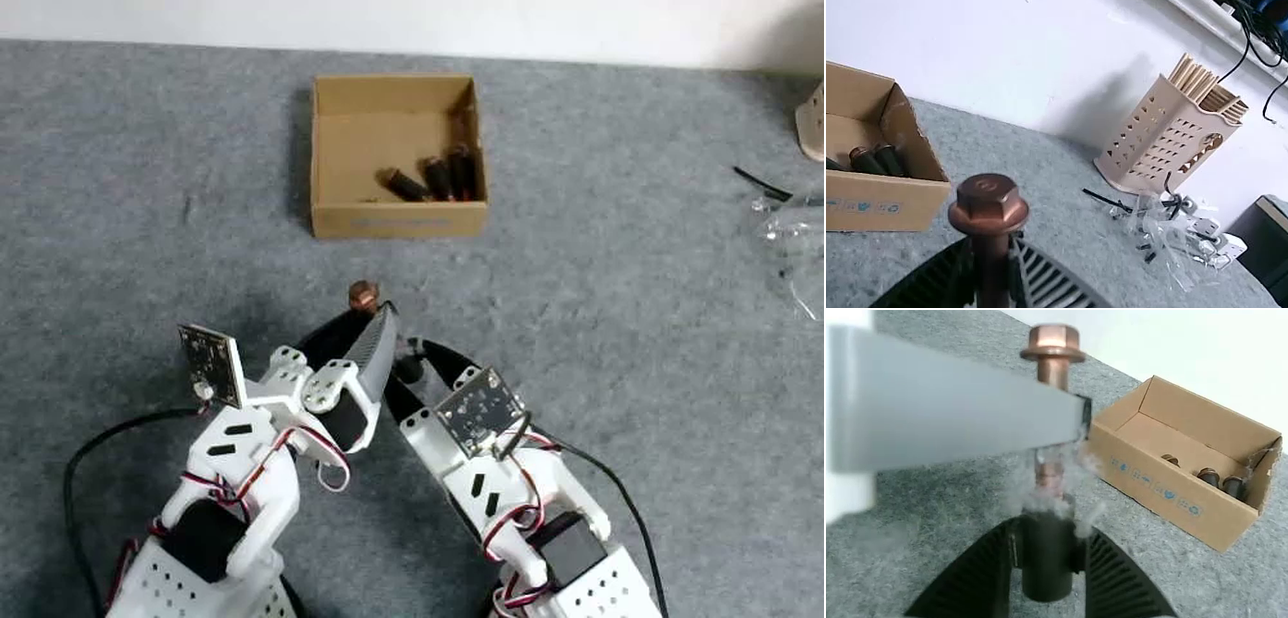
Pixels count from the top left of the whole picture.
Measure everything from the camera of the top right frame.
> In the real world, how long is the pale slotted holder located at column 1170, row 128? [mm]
around 220 mm
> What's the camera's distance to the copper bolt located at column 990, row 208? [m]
around 0.112 m
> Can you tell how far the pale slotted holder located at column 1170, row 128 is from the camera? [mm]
around 554 mm
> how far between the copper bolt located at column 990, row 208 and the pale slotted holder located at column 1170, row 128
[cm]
around 50.4 cm
